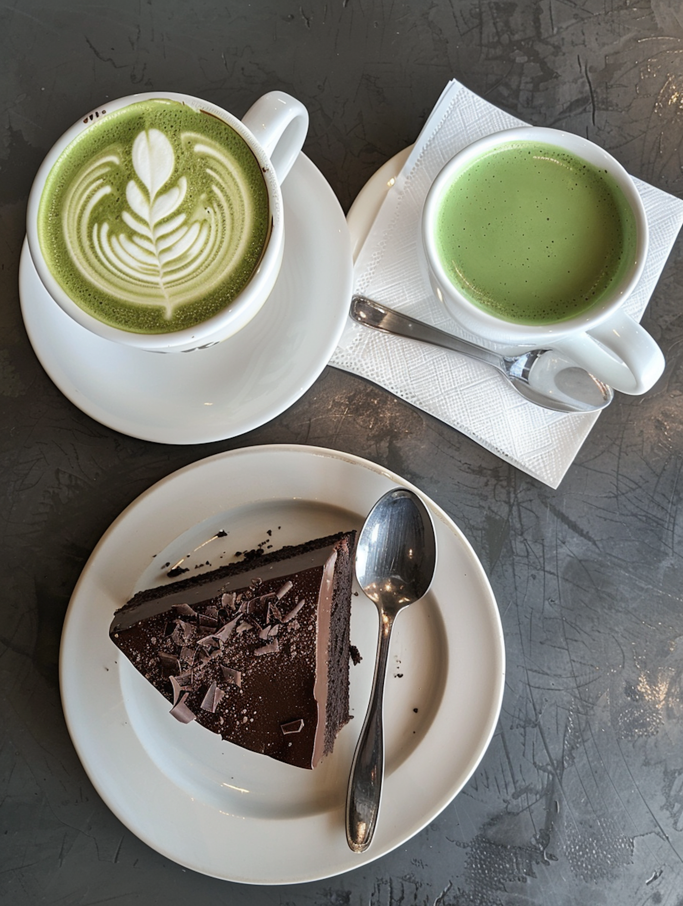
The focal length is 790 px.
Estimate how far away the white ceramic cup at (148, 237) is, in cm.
30.7
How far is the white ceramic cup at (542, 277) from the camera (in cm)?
32.8
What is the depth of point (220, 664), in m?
0.36
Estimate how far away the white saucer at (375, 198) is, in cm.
37.3
